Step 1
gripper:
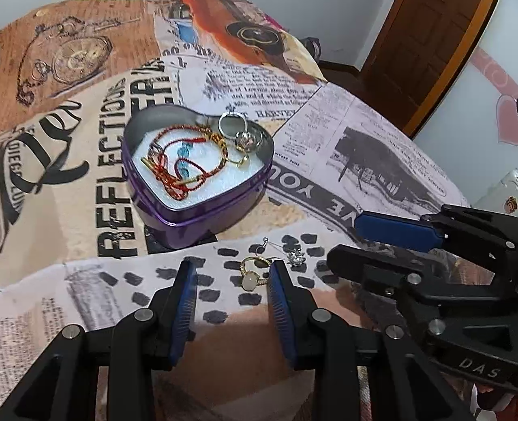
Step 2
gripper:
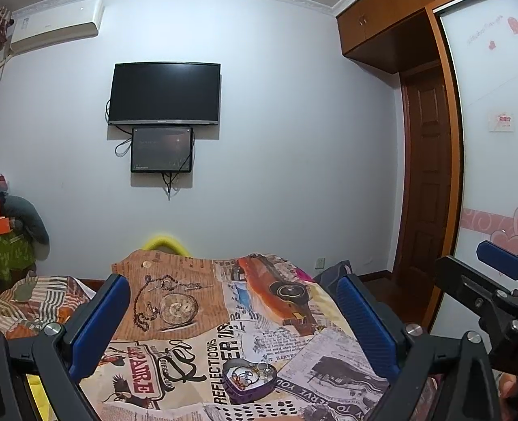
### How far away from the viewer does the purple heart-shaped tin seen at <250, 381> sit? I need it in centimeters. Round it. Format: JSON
{"result_cm": 37}

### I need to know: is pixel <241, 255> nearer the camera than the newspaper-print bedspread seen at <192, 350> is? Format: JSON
{"result": false}

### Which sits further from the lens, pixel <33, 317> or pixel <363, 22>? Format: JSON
{"result": "pixel <363, 22>"}

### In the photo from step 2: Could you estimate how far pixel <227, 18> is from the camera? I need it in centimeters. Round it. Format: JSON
{"result_cm": 147}

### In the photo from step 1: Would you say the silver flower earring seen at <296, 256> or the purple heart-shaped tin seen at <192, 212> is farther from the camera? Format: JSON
{"result": "silver flower earring"}

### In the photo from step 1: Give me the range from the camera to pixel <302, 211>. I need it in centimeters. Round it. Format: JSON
{"result_cm": 17}

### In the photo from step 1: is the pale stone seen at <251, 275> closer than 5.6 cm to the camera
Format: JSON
{"result": false}

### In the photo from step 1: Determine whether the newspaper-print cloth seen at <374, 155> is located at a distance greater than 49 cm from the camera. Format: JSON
{"result": false}

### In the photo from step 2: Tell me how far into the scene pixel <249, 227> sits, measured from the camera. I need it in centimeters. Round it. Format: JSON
{"result_cm": 176}

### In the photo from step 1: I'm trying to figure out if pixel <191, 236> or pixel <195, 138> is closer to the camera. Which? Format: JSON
{"result": "pixel <191, 236>"}

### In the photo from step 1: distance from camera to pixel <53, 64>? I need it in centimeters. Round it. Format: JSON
{"result_cm": 29}

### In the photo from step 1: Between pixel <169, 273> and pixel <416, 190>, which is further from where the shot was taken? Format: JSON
{"result": "pixel <416, 190>"}

